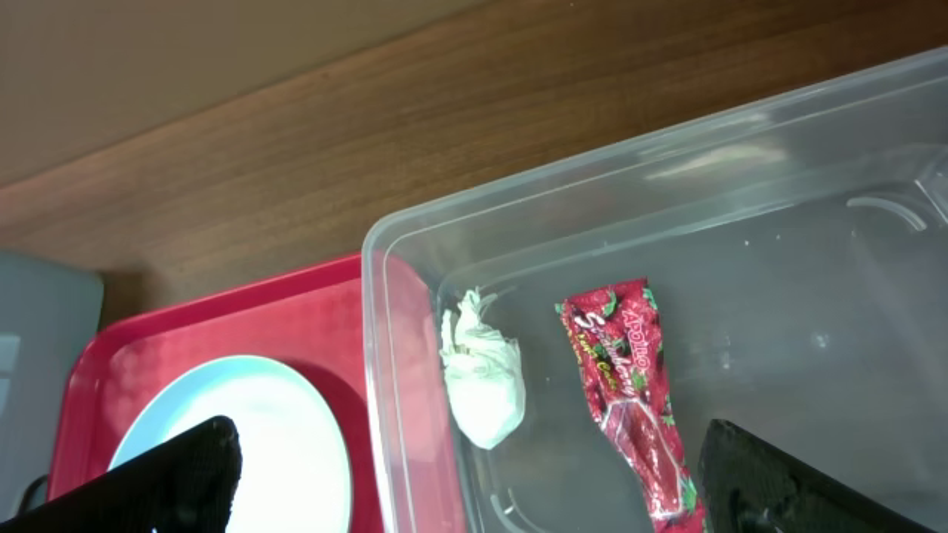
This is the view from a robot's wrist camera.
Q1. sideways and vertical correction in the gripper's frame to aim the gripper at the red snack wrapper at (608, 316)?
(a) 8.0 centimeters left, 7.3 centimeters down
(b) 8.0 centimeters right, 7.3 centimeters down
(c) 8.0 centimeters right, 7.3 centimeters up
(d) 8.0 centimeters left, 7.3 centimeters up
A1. b

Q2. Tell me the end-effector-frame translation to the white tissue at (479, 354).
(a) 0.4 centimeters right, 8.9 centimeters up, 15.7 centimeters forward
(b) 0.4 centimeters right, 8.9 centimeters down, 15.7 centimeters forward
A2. b

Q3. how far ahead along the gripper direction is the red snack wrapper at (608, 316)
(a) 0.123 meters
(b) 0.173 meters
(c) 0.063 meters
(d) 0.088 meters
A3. b

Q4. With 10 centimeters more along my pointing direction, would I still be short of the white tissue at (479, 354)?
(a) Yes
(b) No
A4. a

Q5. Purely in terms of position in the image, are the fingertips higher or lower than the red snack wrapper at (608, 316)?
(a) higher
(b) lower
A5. b

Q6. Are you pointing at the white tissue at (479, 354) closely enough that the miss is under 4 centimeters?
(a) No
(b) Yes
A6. a

